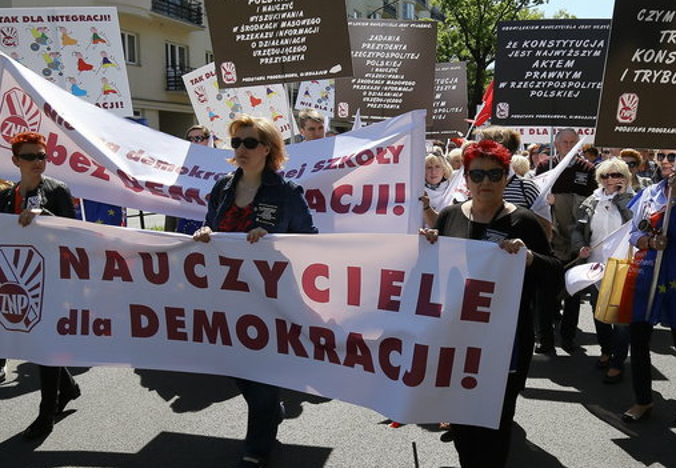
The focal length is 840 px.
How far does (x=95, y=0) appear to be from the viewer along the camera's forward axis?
31400 mm

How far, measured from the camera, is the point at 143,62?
34910 millimetres

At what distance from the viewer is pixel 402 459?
4.91 m

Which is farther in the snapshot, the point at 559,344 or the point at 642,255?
the point at 559,344

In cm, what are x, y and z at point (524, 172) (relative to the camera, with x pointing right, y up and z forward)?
(179, 59, 816)

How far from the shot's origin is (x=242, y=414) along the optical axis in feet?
18.8

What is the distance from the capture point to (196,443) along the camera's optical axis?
5.14 meters

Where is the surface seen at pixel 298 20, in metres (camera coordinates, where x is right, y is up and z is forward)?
(-0.37, 1.99, 7.91)

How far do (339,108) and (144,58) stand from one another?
25358mm

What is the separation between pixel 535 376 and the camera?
22.4ft

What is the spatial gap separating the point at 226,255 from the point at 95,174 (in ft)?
6.95

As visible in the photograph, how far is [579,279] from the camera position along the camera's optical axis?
6614 mm

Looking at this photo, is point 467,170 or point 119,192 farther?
point 119,192

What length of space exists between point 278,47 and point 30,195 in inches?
131

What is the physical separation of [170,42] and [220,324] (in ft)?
113

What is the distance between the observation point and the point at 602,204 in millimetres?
7415

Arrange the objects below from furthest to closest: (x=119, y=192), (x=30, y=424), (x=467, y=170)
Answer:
1. (x=119, y=192)
2. (x=30, y=424)
3. (x=467, y=170)

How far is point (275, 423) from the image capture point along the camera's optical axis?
15.8 feet

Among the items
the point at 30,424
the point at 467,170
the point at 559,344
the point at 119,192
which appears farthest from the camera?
the point at 559,344

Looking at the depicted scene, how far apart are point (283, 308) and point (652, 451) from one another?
7.92ft

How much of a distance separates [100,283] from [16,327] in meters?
0.65

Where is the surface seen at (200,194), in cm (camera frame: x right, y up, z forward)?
(-105, 31, 646)

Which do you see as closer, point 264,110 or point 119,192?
point 119,192
